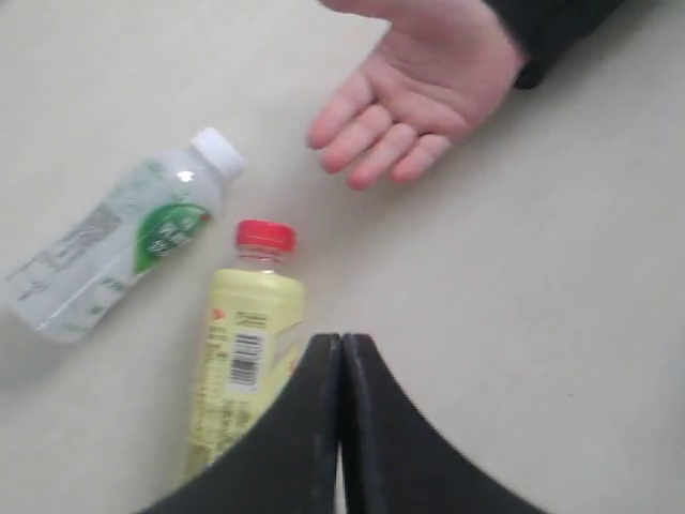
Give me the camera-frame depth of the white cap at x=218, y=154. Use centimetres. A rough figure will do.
36 centimetres
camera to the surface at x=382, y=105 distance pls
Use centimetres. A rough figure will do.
33 centimetres
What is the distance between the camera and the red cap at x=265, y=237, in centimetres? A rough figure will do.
35 centimetres
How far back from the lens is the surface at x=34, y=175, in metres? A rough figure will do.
0.41 metres
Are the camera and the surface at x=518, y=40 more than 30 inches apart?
No
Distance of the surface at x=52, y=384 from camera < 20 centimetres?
No
